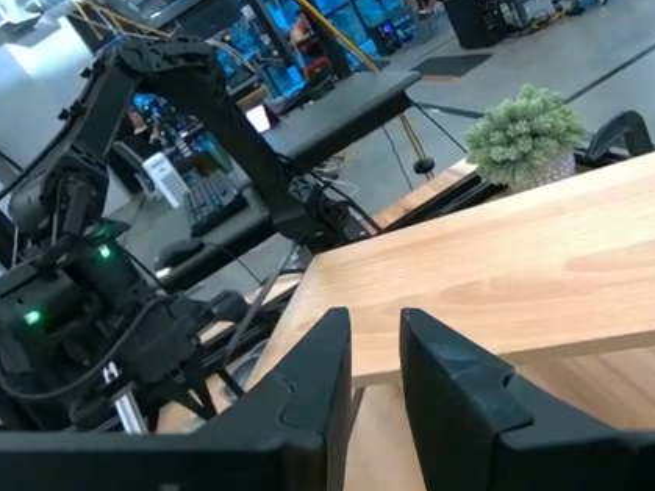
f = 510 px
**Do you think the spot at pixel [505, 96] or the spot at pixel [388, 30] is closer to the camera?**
Of the spot at pixel [505, 96] and the spot at pixel [388, 30], the one in front from the camera's view is the spot at pixel [505, 96].

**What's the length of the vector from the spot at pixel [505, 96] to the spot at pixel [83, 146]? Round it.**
Measured in 3D, the distance from the spot at pixel [505, 96] to the spot at pixel [83, 146] is 3.5 meters.

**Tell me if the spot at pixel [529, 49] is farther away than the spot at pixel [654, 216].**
yes

